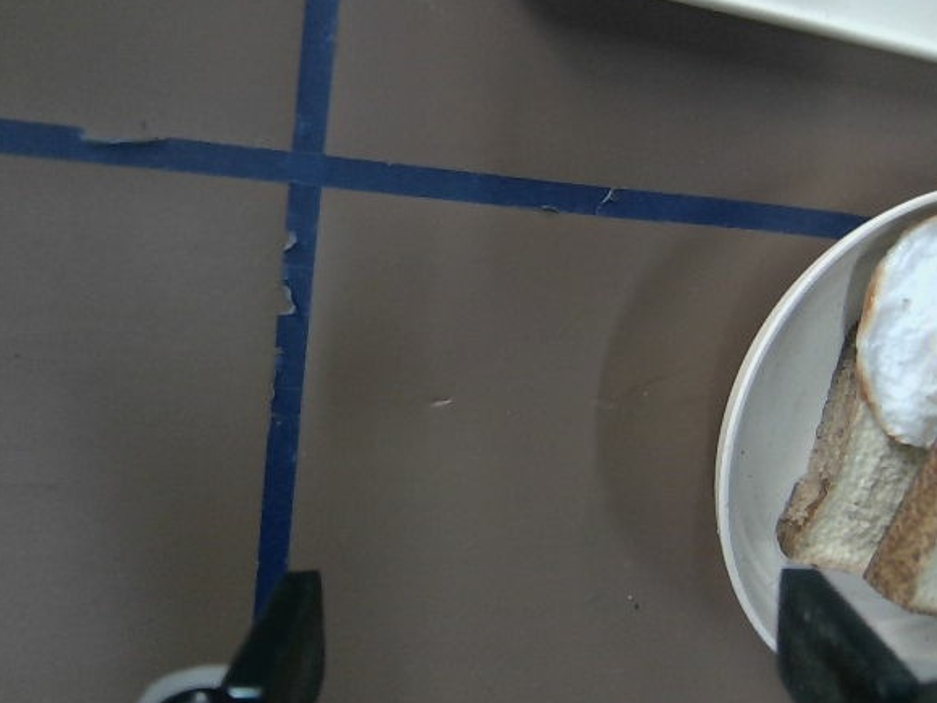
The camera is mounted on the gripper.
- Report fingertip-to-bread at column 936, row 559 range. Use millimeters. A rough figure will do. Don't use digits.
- one hundred sixty-eight millimetres
